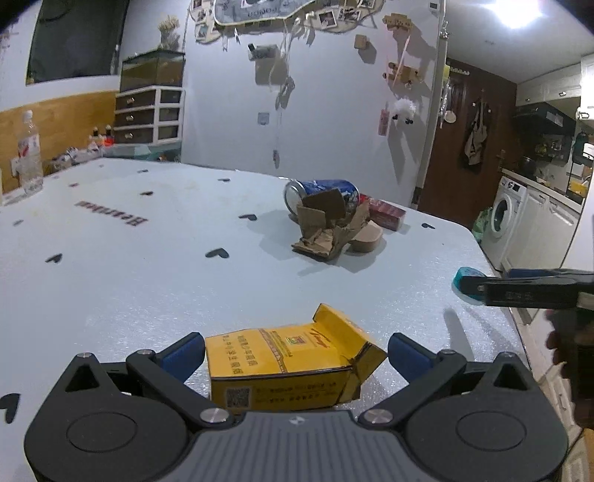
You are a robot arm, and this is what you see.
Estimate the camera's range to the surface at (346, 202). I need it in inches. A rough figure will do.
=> About 15 in
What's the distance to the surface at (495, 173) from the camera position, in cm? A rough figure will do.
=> About 236 cm
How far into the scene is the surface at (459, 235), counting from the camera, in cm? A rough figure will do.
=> About 45 cm
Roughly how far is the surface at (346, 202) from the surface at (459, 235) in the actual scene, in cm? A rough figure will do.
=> About 24 cm
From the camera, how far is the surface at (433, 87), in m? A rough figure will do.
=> About 0.77 m
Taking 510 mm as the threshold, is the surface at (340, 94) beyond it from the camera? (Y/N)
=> Y
